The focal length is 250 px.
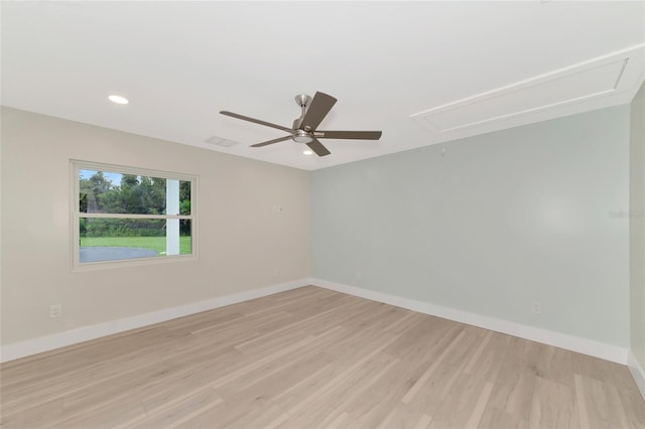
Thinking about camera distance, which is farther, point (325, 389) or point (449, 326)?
point (449, 326)

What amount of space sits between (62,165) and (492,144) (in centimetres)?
517

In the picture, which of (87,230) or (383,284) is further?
(383,284)

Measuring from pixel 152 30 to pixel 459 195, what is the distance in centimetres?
370

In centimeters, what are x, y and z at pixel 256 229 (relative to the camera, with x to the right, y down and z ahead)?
(-121, 27, 462)

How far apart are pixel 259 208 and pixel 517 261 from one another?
3945 mm

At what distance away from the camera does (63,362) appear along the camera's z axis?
248 centimetres

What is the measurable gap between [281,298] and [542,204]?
3.99m

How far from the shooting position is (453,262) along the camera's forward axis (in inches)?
141

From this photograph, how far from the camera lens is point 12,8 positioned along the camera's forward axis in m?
1.38

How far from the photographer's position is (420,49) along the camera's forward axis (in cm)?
171

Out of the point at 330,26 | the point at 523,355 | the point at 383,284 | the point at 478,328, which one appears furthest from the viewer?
the point at 383,284

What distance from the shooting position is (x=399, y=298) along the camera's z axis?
4133 millimetres

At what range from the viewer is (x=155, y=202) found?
3656mm

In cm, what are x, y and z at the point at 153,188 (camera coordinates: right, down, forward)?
(-243, -37, 363)

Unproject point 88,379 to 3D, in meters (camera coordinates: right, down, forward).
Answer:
(-2.07, 1.46, 2.22)

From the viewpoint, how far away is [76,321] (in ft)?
9.43

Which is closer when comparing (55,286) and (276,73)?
(276,73)

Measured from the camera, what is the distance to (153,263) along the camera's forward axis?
3486mm

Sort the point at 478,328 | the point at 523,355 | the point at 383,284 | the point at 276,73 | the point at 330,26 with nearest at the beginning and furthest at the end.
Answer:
1. the point at 330,26
2. the point at 276,73
3. the point at 523,355
4. the point at 478,328
5. the point at 383,284

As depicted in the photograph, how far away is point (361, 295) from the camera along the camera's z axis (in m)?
4.64

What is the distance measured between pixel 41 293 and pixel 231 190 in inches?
98.0

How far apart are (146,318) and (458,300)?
4244 millimetres
